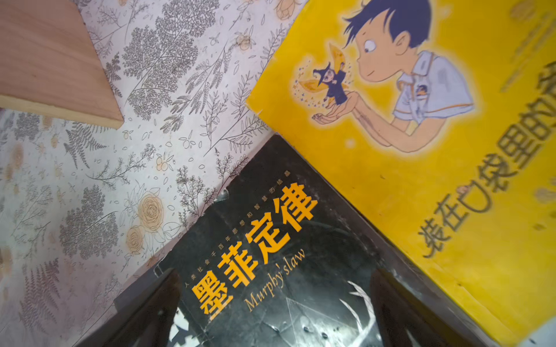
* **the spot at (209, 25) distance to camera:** 0.20 metres
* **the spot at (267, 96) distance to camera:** 0.16 metres
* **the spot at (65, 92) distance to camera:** 0.20 metres
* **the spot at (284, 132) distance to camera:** 0.15 metres
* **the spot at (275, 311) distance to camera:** 0.14 metres
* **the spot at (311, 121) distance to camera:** 0.14 metres
